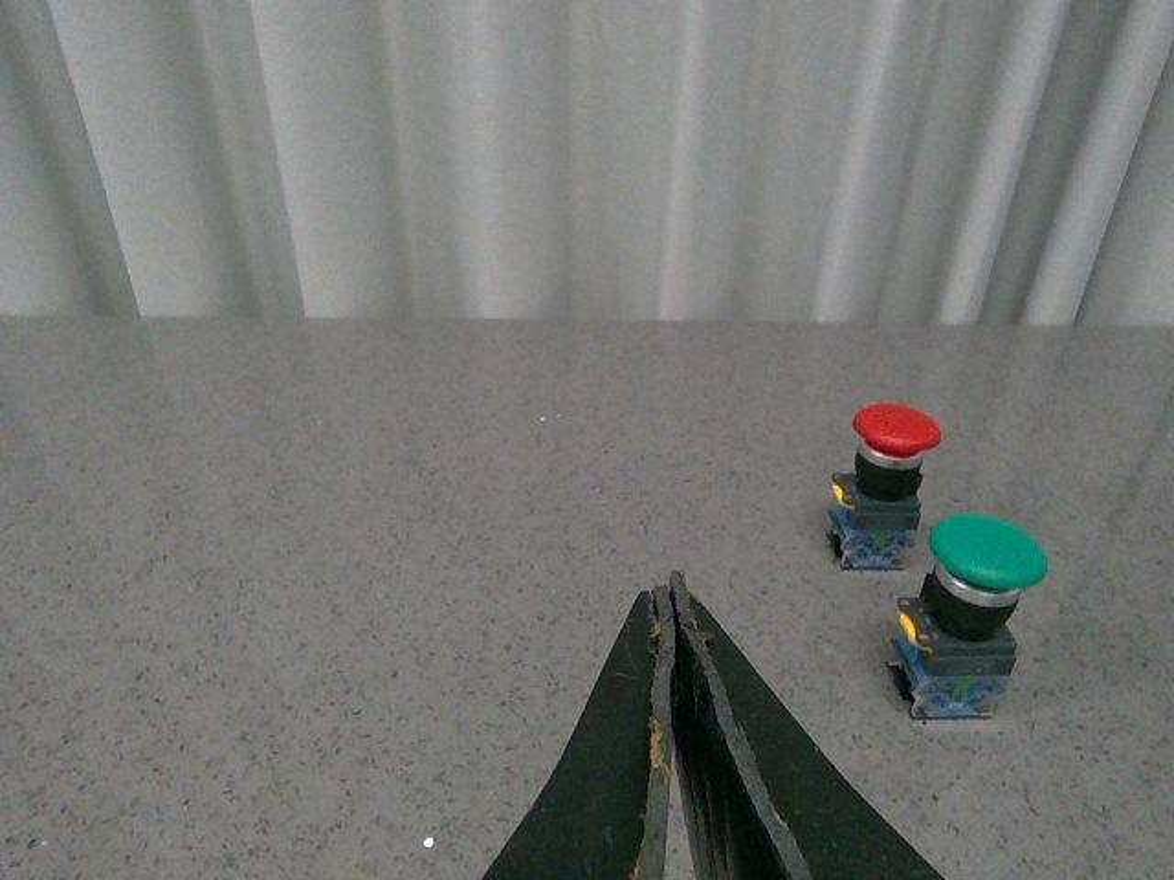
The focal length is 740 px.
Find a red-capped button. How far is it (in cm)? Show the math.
Location: (894, 429)
Edges: (855, 430), (940, 430)
Size in the image = 940 − 855 = 85 px
Actual size ≈ 3.7 cm
Distance from the camera = focal length × actual size / size in the image = 740 × 3.7 / 85 = 32.2 cm
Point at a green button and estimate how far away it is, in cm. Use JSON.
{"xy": [984, 550], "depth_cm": 25.5}
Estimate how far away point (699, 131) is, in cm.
58.1
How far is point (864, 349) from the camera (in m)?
0.61
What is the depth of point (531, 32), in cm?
56.0
